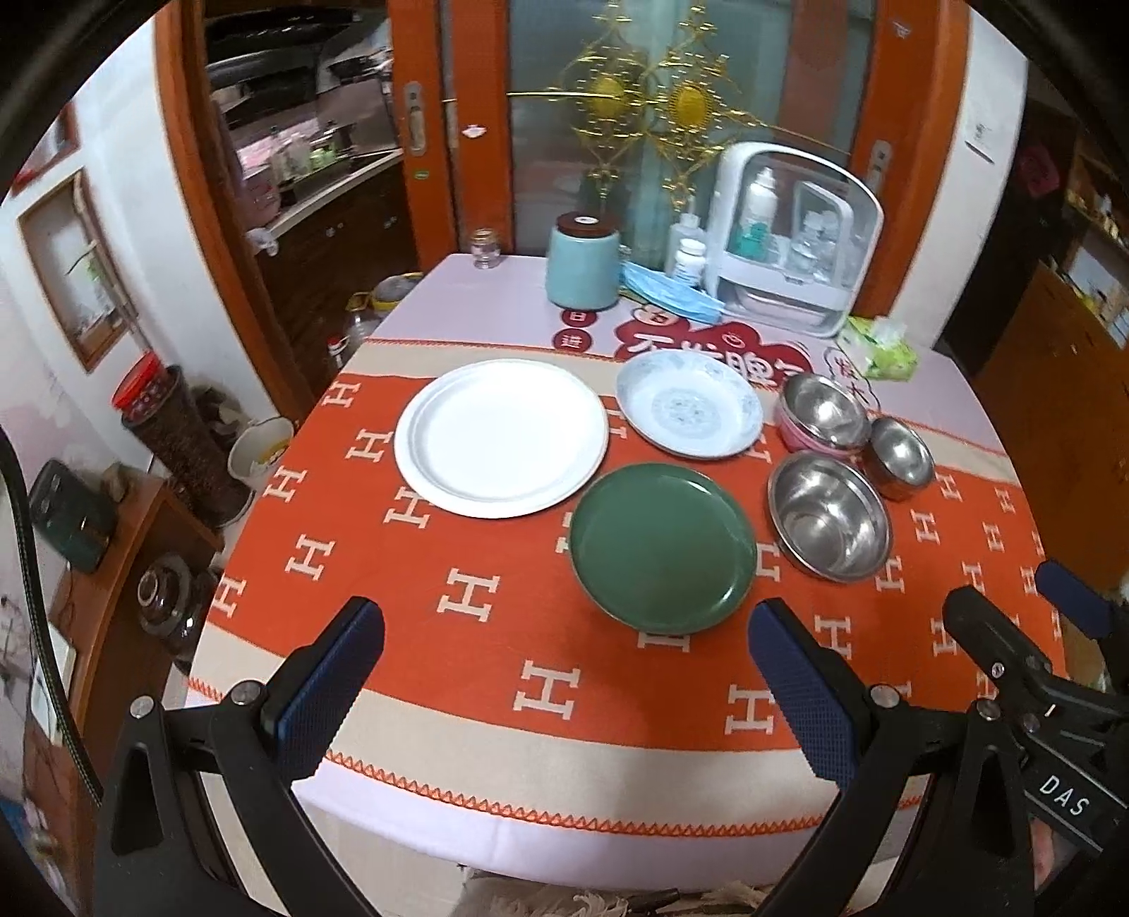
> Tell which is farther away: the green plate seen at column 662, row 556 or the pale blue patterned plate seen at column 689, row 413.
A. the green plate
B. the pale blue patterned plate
B.
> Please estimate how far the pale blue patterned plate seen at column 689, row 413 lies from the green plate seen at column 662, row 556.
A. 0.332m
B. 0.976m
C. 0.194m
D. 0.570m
C.
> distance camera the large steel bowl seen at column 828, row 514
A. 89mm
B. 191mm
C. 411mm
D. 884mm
C.
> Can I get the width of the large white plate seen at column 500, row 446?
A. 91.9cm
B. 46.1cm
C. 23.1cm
C.
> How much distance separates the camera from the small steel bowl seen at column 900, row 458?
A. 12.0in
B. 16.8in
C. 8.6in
B.
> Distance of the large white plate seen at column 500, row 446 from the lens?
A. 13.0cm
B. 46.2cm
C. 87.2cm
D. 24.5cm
B.
